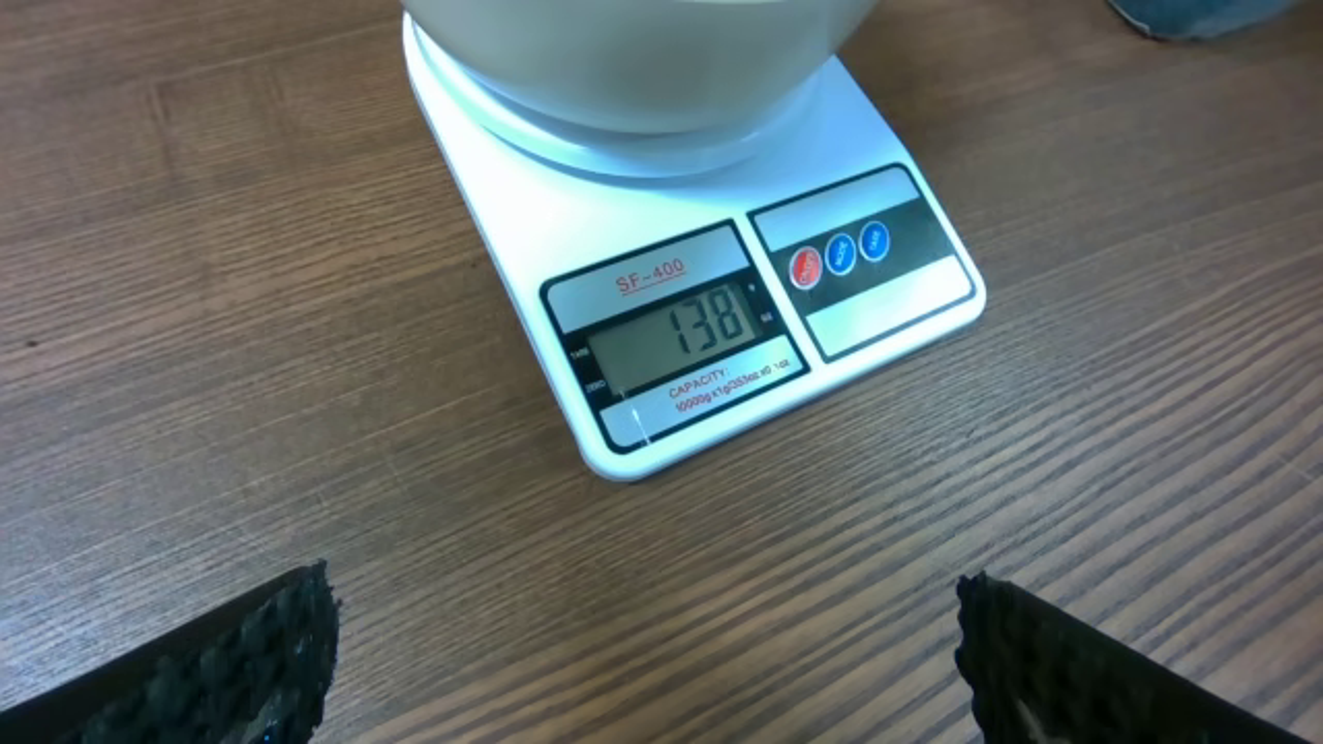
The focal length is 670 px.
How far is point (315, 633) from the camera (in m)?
0.09
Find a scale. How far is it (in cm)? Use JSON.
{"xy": [732, 261], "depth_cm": 21.1}
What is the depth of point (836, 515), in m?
0.21
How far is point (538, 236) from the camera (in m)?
0.20
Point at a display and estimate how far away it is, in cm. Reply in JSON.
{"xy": [687, 331], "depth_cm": 20.1}
